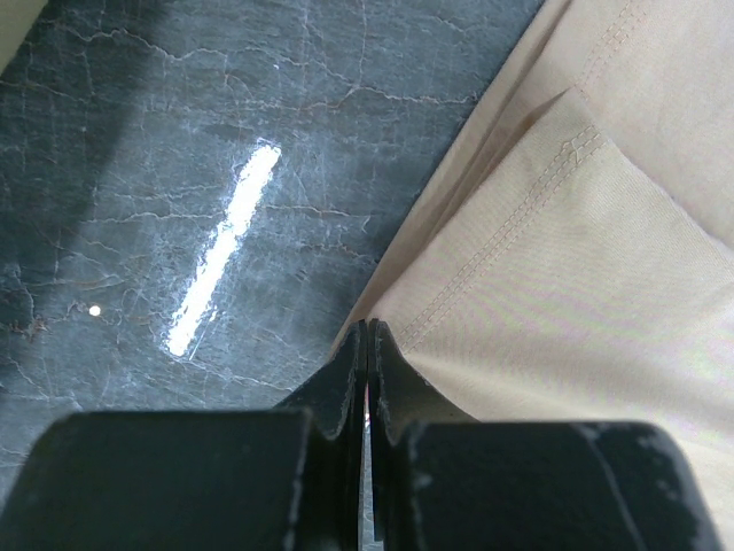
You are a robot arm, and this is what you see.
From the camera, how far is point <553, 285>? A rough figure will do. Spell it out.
Seventeen centimetres.
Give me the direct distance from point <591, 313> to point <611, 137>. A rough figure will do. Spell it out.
Seven centimetres.
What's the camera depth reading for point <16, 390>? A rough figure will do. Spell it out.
Seventeen centimetres.
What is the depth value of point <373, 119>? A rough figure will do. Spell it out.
Fifteen centimetres.
